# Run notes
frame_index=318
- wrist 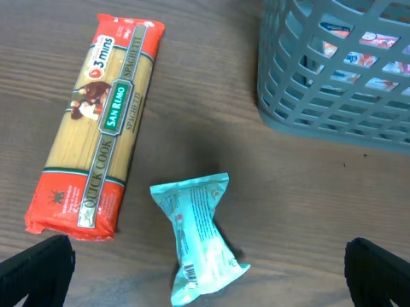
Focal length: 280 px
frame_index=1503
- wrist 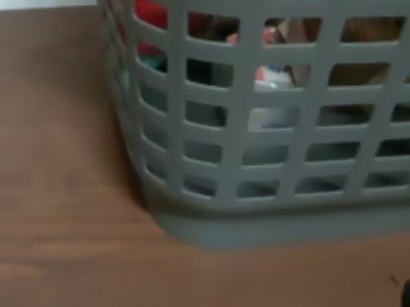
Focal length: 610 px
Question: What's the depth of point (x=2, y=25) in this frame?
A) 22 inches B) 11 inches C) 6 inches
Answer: A)

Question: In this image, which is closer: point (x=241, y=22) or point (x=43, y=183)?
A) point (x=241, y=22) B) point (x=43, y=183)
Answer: A)

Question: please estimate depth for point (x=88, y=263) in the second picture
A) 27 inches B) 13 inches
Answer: B)

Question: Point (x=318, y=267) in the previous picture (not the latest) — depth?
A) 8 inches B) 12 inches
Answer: B)

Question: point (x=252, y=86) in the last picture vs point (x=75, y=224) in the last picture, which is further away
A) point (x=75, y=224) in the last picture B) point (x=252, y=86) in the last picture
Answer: A)

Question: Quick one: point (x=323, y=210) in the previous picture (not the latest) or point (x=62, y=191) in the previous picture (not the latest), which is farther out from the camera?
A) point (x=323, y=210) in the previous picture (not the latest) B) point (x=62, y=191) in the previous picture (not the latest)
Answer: A)

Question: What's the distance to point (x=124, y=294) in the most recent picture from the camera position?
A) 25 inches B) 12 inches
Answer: B)

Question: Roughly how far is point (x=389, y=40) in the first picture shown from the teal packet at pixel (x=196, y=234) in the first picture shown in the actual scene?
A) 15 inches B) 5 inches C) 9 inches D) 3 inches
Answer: C)

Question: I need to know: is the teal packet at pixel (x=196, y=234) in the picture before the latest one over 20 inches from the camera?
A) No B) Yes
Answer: A)

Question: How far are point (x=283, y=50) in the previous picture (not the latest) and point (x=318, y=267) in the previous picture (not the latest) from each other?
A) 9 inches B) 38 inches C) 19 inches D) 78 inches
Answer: A)

